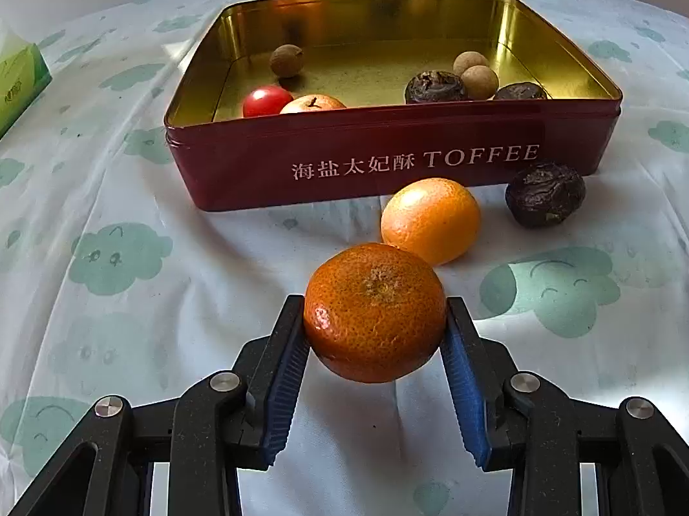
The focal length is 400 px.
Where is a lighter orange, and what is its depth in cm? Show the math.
Pixel: (430, 221)
Endpoints: (390, 198), (475, 239)
Apparent size = √((475 - 390)² + (239 - 198)²) = 94 px
True size ≈ 3.9 cm
Depth = focal length · true size / apparent size = 400 · 3.9 / 94 = 16.6 cm
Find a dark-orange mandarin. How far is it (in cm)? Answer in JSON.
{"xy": [375, 312], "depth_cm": 10.0}
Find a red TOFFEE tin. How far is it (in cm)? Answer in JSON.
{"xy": [391, 166], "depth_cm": 18.7}
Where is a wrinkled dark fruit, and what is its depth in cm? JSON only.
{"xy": [545, 194], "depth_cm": 16.5}
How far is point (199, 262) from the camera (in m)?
0.170
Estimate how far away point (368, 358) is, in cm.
9.7
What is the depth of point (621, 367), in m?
0.132
